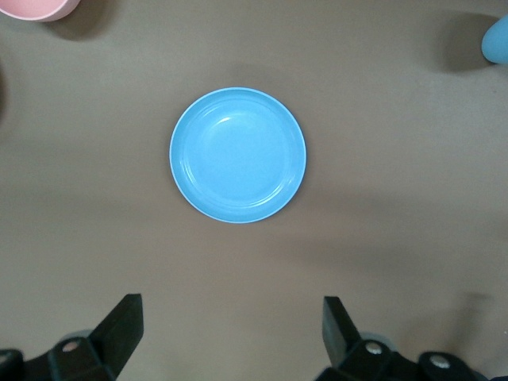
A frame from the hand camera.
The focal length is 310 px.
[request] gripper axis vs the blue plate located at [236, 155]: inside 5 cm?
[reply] no
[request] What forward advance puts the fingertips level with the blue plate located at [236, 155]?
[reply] approximately 31.1 cm
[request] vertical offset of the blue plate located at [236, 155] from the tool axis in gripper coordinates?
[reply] up 7.9 cm
